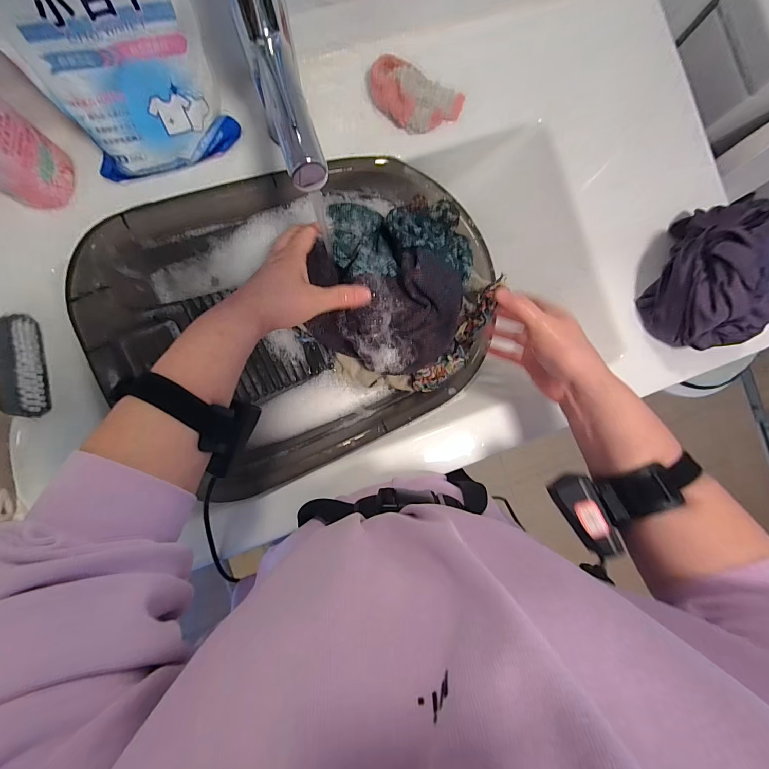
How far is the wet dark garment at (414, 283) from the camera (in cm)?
43.3
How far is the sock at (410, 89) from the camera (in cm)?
41.0
